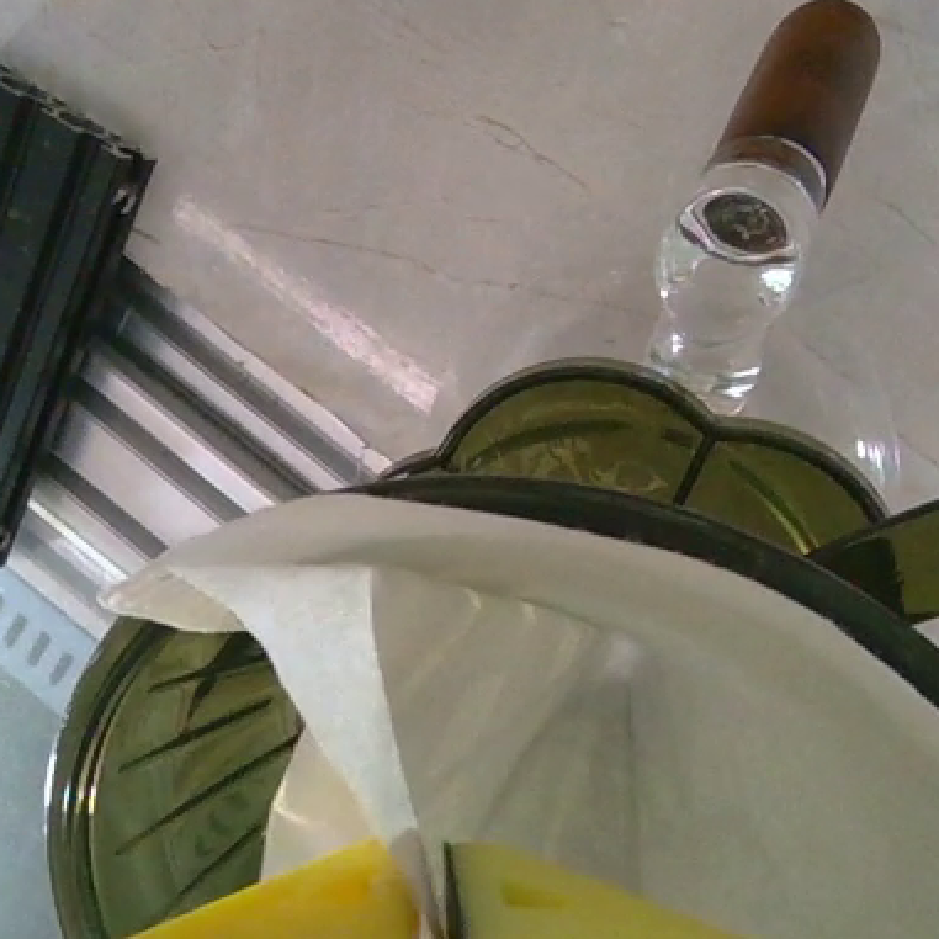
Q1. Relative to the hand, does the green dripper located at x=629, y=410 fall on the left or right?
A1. right

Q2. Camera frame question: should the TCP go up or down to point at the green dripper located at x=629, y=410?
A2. up

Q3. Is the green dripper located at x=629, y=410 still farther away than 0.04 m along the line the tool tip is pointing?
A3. Yes

